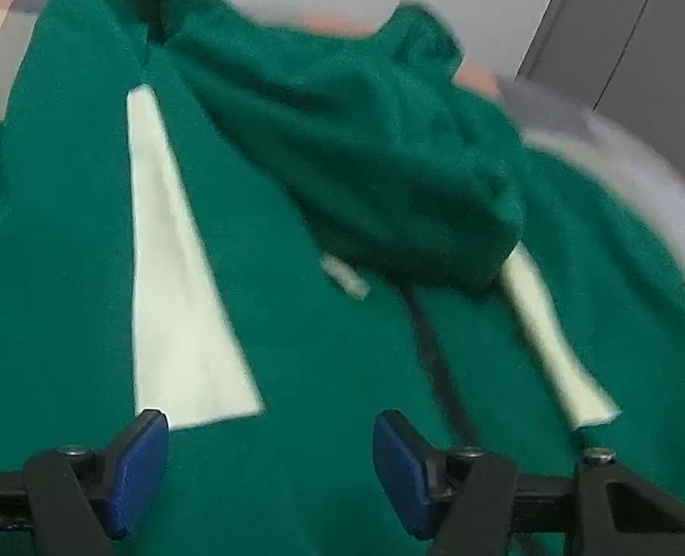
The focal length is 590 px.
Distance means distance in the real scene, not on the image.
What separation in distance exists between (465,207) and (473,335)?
0.071 metres

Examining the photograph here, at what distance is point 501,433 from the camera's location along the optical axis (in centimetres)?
28.1

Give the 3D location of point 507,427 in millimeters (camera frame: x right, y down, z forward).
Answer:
(84, 74, 285)

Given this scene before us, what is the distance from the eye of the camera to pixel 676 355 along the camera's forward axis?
35.4 centimetres

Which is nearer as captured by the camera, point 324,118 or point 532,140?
point 324,118

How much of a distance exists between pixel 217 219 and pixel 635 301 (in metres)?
0.289

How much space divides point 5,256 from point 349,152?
18.9 centimetres

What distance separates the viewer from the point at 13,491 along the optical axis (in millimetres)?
88

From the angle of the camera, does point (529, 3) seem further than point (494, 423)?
Yes

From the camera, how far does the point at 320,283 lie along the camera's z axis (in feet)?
0.992

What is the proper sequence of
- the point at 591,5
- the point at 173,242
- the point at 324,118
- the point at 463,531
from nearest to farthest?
the point at 463,531 < the point at 173,242 < the point at 324,118 < the point at 591,5

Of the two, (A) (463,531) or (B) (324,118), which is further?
(B) (324,118)

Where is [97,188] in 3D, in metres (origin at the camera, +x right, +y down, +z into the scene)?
(-0.108, -0.041, 0.246)

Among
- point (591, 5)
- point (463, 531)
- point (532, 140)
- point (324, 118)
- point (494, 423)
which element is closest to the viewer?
point (463, 531)

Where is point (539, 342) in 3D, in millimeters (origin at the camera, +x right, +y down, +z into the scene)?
(114, 36, 327)

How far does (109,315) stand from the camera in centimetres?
21.0

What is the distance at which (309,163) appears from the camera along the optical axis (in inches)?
13.20

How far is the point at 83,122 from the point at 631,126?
5.137 feet

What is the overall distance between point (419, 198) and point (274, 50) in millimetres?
179

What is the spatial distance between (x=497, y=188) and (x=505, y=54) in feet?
5.901

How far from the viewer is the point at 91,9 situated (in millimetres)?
327

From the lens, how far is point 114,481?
0.325 ft

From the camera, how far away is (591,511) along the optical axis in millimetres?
82
